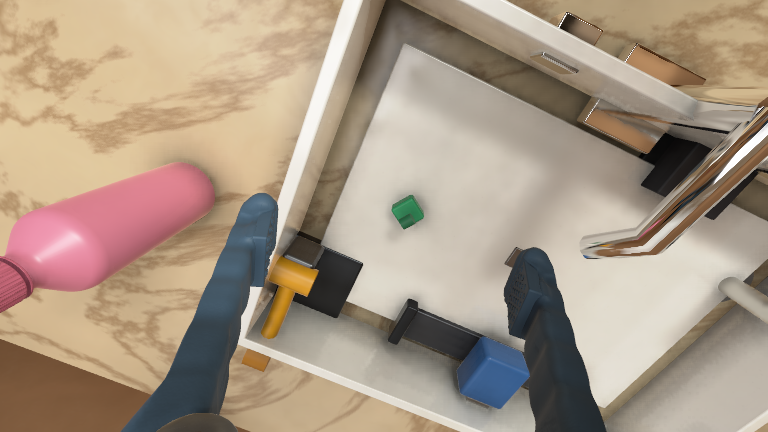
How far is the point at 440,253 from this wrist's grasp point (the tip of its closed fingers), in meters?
0.194

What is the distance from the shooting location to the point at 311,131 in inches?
9.58

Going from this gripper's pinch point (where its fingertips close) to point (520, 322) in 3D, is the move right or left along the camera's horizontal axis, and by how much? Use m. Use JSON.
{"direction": "right", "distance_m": 0.053}

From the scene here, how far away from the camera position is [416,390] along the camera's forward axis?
36.2 cm

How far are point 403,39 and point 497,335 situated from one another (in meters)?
0.341

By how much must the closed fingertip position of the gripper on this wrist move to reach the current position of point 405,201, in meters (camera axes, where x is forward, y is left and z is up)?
(0.152, -0.016, 0.031)

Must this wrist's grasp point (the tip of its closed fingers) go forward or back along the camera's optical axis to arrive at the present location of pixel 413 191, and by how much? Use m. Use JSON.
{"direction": "forward", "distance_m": 0.160}

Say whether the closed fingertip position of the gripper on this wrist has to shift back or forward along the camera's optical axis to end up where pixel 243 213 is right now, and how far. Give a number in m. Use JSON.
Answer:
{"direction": "back", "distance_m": 0.026}

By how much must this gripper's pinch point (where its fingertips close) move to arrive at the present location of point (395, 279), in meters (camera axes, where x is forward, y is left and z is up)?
(0.202, -0.007, -0.057)

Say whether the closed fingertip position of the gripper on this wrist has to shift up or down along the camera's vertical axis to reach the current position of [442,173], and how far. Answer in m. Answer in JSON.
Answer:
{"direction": "up", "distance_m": 0.058}

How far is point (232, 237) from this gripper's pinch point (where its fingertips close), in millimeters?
80

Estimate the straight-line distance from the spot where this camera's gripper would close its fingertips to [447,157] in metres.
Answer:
0.170

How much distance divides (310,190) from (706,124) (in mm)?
306

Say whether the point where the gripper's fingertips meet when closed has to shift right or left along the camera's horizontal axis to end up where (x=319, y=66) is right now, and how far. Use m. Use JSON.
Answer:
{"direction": "left", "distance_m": 0.067}

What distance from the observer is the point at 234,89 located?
324 mm

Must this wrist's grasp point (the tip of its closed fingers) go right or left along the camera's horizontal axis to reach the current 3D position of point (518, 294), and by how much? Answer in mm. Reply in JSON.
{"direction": "right", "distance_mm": 55}

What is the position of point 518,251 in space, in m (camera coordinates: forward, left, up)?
(0.349, -0.143, -0.038)

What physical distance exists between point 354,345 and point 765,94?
0.381 metres

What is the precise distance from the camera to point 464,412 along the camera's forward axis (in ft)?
1.193

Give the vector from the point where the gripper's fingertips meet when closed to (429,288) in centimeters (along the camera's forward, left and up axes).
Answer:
(20.3, -4.7, -6.8)
